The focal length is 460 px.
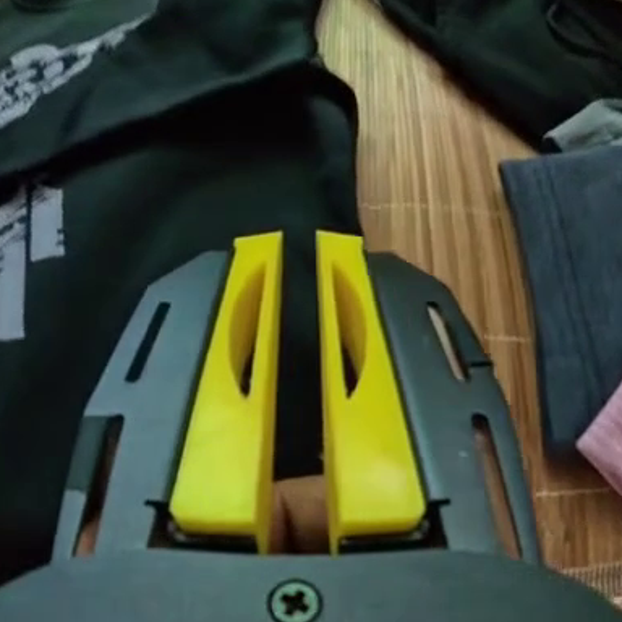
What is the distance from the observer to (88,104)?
285mm

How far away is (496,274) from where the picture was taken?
0.746 feet

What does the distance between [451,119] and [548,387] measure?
0.605 feet

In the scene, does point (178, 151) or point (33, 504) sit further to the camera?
point (178, 151)

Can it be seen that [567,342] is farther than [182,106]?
No

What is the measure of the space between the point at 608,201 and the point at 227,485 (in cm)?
23.8

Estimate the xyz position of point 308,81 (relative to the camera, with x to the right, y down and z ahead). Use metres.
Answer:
(-0.002, -0.144, 0.266)

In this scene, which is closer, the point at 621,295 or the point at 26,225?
the point at 621,295

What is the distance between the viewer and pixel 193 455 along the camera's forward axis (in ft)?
0.231

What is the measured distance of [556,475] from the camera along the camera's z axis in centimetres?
18.2

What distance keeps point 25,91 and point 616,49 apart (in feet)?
1.617

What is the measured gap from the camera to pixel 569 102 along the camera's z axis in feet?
0.826

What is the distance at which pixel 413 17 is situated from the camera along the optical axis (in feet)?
1.010

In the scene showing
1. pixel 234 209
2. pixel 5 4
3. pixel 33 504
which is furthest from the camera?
pixel 5 4

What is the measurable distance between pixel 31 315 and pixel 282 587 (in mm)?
228

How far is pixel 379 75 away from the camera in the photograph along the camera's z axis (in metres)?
0.298

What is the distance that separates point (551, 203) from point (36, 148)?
33.2cm

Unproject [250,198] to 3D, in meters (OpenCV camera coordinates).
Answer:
(-0.034, -0.062, 0.248)

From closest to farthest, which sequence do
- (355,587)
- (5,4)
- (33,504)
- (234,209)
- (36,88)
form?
1. (355,587)
2. (33,504)
3. (234,209)
4. (36,88)
5. (5,4)

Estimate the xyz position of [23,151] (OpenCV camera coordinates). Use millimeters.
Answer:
(-205, -109, 273)

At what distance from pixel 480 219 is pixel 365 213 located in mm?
65

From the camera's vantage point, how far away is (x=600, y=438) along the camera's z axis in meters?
0.168

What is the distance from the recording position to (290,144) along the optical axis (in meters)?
0.260
